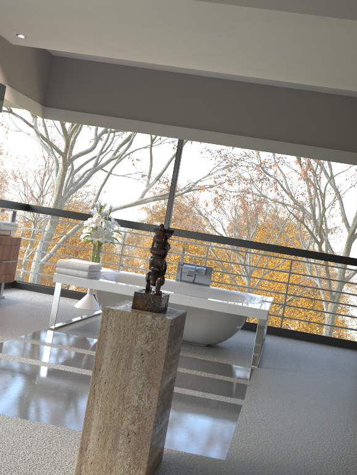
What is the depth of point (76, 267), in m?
4.973
